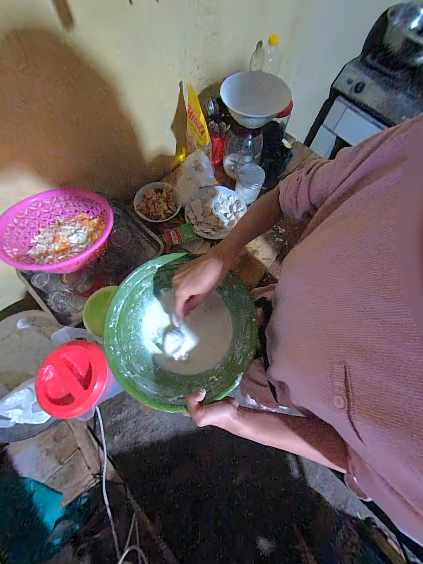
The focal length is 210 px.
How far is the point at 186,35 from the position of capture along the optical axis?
0.615 meters

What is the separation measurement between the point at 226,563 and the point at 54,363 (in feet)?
4.180

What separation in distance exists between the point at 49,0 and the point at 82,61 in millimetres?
162

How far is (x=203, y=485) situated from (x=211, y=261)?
1468mm

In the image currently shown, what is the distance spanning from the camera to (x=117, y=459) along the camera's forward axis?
3.668 feet

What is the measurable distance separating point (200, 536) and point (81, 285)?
1.323 metres

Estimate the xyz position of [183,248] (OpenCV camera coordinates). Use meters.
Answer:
(-0.093, -0.114, 0.700)

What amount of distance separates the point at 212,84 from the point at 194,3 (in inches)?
6.86

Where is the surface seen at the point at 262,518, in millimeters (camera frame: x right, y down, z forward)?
(262, 1215, 1068)

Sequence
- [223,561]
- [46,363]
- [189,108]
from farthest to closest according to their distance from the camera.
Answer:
[223,561]
[189,108]
[46,363]

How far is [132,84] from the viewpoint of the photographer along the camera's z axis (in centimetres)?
63.4

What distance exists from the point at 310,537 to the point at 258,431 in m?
1.279

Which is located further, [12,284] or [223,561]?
[223,561]

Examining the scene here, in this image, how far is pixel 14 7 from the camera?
37.7 cm

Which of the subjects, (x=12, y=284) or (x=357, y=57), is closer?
(x=12, y=284)

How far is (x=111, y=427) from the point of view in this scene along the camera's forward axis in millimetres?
1202

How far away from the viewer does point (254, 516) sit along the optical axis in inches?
42.70

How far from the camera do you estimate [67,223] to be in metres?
0.581

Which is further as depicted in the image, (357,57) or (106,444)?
(357,57)

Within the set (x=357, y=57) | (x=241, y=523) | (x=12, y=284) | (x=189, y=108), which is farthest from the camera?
(x=357, y=57)

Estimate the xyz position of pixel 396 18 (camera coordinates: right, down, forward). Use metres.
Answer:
(1.126, -1.600, 1.263)

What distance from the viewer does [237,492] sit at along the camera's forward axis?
1185mm

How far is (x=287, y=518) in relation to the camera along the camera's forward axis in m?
1.090
